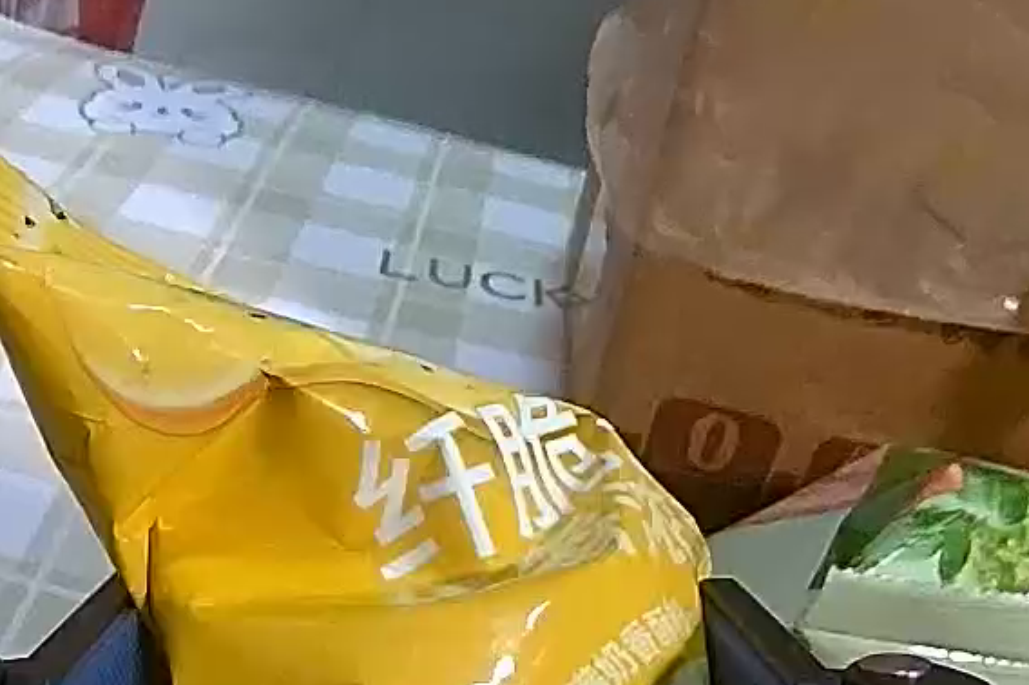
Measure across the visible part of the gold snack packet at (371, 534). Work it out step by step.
Real size ≈ 5.0 cm
Edges: (147, 621), (618, 440)
Apparent size = √((618 − 147)² + (621 − 440)²) = 505 px
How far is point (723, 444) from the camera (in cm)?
34.8
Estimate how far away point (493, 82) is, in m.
1.631
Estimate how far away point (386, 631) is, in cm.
11.3
